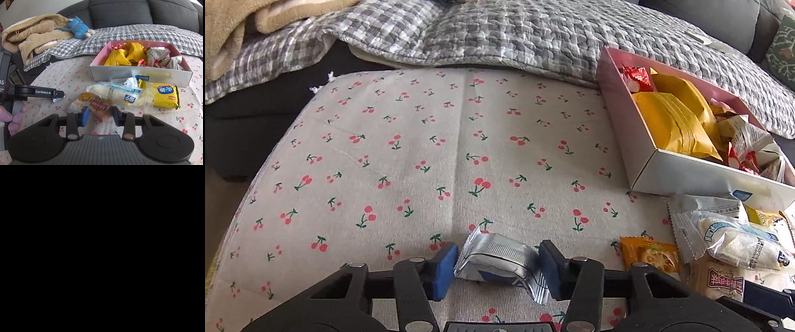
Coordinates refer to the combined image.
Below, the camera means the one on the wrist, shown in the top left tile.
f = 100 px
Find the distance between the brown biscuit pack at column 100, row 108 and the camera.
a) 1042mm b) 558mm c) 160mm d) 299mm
c
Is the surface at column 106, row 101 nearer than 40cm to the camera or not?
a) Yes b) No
a
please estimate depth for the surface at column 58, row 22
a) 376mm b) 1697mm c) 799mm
c
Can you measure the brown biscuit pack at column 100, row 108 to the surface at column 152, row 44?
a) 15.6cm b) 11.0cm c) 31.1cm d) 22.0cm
c
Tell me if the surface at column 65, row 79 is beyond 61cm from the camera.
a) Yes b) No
b
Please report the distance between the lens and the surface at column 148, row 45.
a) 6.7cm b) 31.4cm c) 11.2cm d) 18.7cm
b
